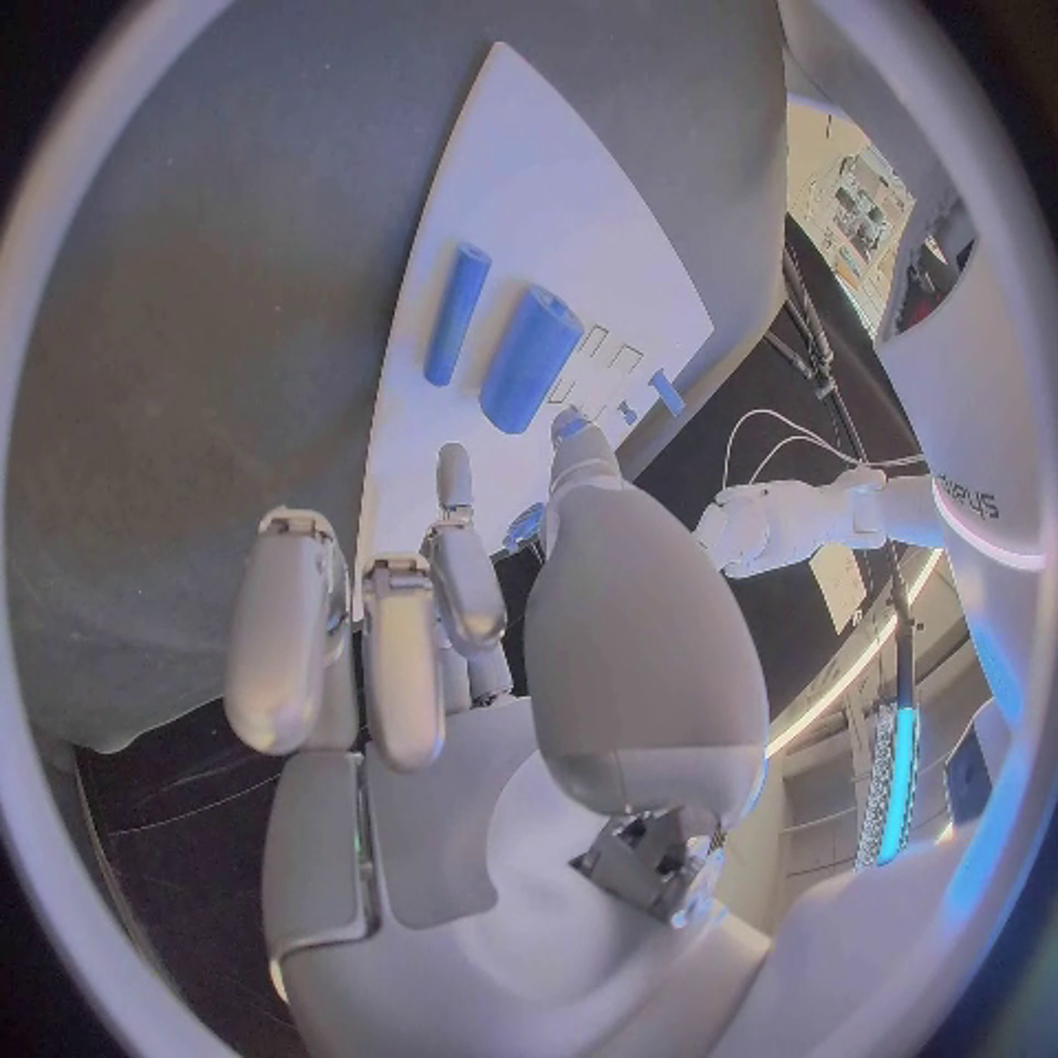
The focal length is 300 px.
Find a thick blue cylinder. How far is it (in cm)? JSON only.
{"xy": [541, 331], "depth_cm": 12.2}
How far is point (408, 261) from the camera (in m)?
0.089
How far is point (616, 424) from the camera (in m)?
0.332
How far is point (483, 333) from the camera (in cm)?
13.5
